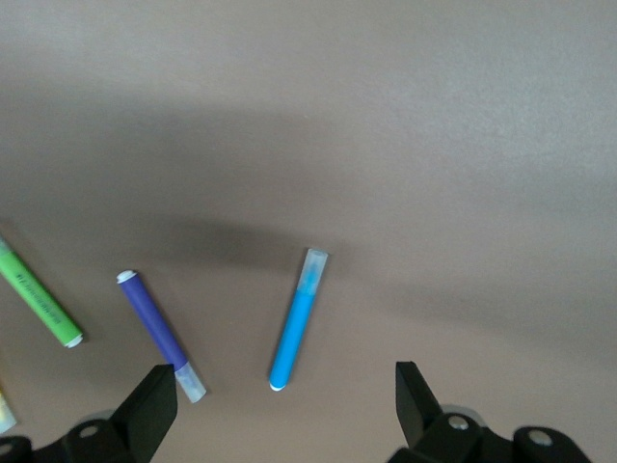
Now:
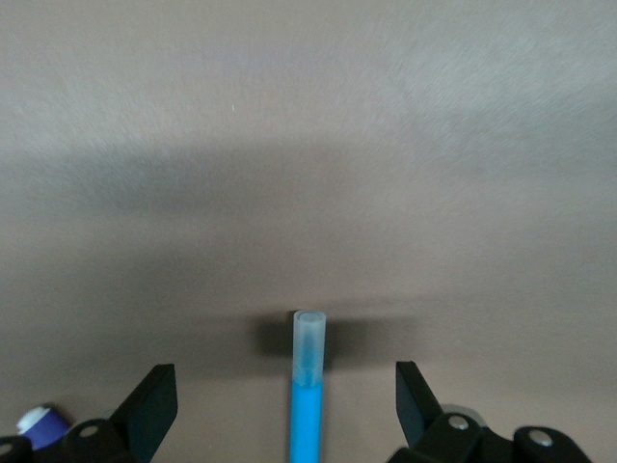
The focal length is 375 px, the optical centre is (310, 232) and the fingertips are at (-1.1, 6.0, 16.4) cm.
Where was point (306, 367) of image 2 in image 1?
[309, 282]
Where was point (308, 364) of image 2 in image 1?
[311, 280]
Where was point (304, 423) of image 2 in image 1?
[298, 317]
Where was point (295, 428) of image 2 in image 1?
[291, 319]
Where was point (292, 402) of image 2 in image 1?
[293, 303]
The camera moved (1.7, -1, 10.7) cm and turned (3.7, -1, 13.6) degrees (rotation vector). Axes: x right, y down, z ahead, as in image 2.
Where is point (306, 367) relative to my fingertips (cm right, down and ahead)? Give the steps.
Match in image 1: (309, 282)
Lens distortion: small
Corrected for the turn = (309, 282) rotated by (-3.7, 1, -13.6) degrees = (330, 305)
Parallax in y = 305 - 367 = -62 px
Pixels from centre = 305 - 232 = 73 px
Depth = (focal length * move down - pixels from centre * move ahead) / parallax = (375 * (-1) - 73 * 10.7) / (-62) = (-375 - 781.1) / (-62) = -1156.1 / (-62) = 18.6 cm
Right of the camera = (x - centre x) * depth / focal length = (306 - 310) * 18.6 / 375 = -0.2 cm
Down from the camera = (y - centre y) * depth / focal length = (367 - 232) * 18.6 / 375 = 6.7 cm
Offset = (right, down, depth) - fingertips = (-0.2, 6.7, 18.6) - (-1.1, 6.0, 16.4) = (0.9, 0.7, 2.2) cm
Between the fingers? no
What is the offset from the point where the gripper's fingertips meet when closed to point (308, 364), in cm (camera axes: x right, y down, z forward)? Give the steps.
Match in image 1: (311, 280)
Lens distortion: small
Corrected for the turn = (311, 280) rotated by (-3.7, 1, -13.6) degrees = (332, 302)
Parallax in y = 302 - 364 = -62 px
Pixels from centre = 302 - 232 = 70 px
Depth = (focal length * move down - pixels from centre * move ahead) / parallax = (375 * (-1) - 70 * 10.7) / (-62) = (-375 - 749) / (-62) = -1124 / (-62) = 18.1 cm
Right of the camera = (x - centre x) * depth / focal length = (308 - 310) * 18.1 / 375 = -0.1 cm
Down from the camera = (y - centre y) * depth / focal length = (364 - 232) * 18.1 / 375 = 6.4 cm
Offset = (right, down, depth) - fingertips = (-0.1, 6.4, 18.1) - (-1.1, 6.0, 16.4) = (1.0, 0.4, 1.7) cm
Between the fingers? no
